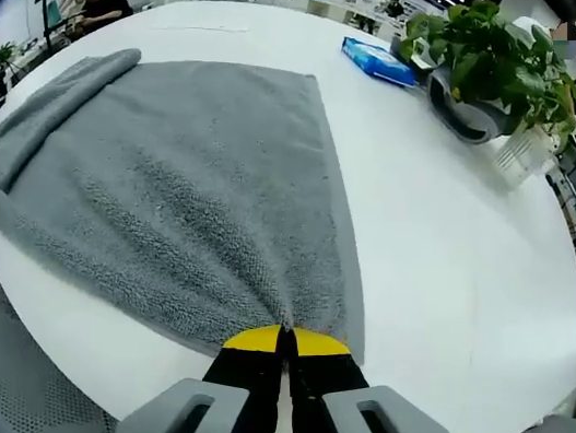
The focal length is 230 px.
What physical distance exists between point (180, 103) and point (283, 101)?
0.107 meters

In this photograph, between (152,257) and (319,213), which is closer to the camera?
(152,257)

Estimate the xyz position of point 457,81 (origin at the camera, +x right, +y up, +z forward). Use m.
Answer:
(0.273, 0.218, 0.249)

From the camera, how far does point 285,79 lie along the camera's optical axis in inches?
10.17

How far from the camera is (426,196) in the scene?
200 millimetres

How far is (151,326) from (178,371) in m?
0.029

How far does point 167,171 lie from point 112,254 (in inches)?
2.71

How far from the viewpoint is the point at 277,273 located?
0.420 feet

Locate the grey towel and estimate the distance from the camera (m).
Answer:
(174, 180), 0.141 m

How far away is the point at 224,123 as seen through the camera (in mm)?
185

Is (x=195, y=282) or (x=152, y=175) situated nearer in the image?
(x=195, y=282)

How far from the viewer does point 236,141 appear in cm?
17.6

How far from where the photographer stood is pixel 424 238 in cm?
17.1

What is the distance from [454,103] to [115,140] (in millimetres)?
485

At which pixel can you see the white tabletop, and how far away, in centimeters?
(448, 235), 18.0 centimeters

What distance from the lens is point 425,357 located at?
0.385 ft

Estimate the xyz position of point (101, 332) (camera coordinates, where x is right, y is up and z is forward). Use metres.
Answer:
(-0.107, -0.066, 0.087)

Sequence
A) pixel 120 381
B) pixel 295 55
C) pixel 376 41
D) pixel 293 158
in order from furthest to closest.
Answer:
pixel 376 41 → pixel 295 55 → pixel 293 158 → pixel 120 381

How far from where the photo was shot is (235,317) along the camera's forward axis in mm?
110
